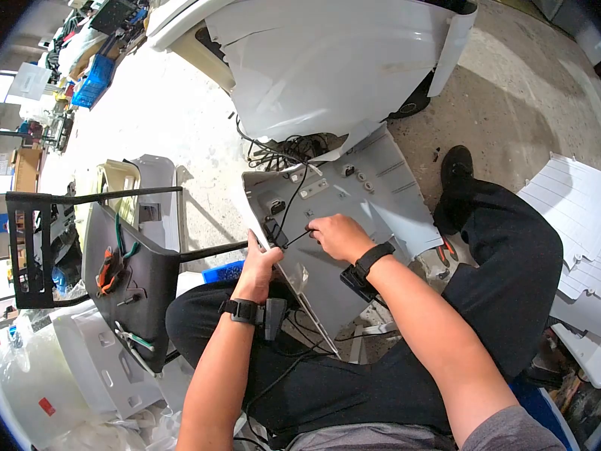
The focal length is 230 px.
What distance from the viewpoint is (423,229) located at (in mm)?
632

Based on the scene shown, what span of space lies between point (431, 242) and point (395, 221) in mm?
133

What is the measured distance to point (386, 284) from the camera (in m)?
0.307

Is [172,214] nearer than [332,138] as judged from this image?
No

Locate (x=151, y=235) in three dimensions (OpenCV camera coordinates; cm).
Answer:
(-68.0, 3.8, 90.5)

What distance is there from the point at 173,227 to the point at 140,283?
577 mm

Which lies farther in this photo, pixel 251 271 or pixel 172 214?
pixel 172 214

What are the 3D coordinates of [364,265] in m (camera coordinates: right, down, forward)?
(0.095, 0.059, 0.335)

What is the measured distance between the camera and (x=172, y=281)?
1.382 feet

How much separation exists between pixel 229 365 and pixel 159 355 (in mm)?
328

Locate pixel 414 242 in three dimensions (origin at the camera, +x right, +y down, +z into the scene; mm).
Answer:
(349, 48, 649)

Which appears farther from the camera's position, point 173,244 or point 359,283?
point 173,244

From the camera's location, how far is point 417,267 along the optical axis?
0.661 metres

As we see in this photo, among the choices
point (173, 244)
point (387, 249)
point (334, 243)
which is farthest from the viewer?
point (173, 244)

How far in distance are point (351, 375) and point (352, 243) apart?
0.220 metres

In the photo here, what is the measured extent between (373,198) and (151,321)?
0.691 metres

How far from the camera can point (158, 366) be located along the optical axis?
17.34 inches

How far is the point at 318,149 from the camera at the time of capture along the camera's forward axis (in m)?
0.726

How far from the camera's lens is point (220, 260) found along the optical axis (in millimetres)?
879

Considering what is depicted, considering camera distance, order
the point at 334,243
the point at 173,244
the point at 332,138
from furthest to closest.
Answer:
the point at 173,244
the point at 332,138
the point at 334,243

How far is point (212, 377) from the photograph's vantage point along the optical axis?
0.836 ft

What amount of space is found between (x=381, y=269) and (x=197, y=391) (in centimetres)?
32.3

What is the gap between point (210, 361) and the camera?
27.3 centimetres
